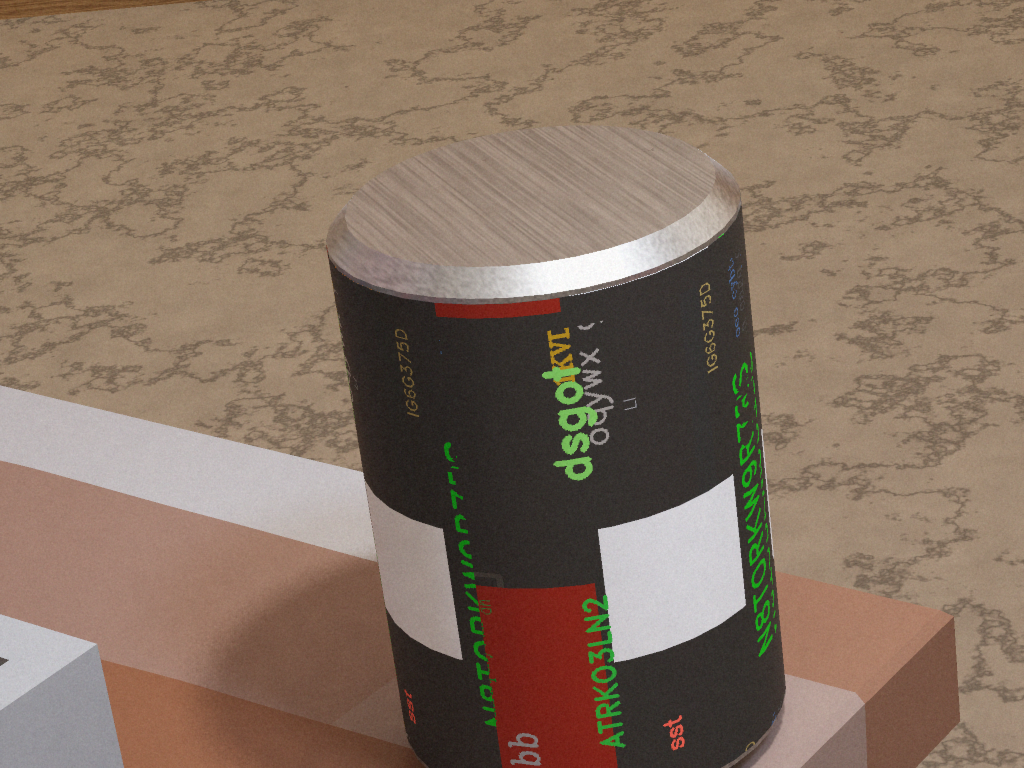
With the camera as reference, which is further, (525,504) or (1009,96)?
(1009,96)

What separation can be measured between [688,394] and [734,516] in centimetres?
2.9

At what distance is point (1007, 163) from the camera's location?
2940 mm

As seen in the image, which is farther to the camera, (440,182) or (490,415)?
(440,182)

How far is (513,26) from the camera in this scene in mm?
3594

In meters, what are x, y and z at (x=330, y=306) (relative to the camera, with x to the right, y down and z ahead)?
(-0.189, -0.081, 2.810)

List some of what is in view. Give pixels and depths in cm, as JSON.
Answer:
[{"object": "can", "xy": [564, 450], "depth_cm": 45.8}]

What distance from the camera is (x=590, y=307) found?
44.8 centimetres

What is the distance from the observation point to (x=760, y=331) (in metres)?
2.624

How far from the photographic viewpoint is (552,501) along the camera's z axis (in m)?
0.463

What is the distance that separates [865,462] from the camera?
7.716 feet

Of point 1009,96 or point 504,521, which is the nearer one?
point 504,521

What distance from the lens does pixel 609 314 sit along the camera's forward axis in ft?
1.476

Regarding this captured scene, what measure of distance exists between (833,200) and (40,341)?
0.856m

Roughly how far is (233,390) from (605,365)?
7.268 ft

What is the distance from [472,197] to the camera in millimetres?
479

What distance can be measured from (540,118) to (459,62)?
269mm

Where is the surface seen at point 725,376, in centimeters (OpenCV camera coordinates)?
(3.7, -0.1, 47.0)
